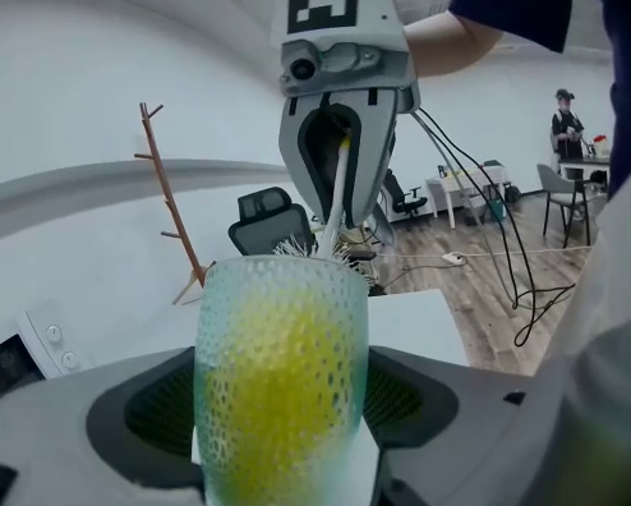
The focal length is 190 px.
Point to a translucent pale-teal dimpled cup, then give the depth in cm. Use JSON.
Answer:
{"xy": [282, 362], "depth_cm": 7.3}

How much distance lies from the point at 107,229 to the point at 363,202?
1.055 m

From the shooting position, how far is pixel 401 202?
333.8 centimetres

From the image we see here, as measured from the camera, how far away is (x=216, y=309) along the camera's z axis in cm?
8.1

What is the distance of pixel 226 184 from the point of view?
1397 mm

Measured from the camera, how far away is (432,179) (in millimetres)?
3017

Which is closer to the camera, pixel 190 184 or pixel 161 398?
pixel 161 398

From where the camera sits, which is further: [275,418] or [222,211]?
[222,211]

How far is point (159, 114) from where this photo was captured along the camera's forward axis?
0.738 m

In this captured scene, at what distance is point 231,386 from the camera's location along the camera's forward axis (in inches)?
2.72

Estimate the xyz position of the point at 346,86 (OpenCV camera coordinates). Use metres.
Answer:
(0.027, -0.117, 0.113)

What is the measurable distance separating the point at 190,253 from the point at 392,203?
11.345 ft

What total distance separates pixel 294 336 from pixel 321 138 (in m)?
0.151

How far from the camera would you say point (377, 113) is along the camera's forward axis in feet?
0.364

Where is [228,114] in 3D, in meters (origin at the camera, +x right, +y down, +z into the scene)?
(-0.698, -1.201, 1.324)

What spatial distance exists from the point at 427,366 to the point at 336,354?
43 mm

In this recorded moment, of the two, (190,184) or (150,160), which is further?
(190,184)

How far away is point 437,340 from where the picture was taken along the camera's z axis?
249 millimetres
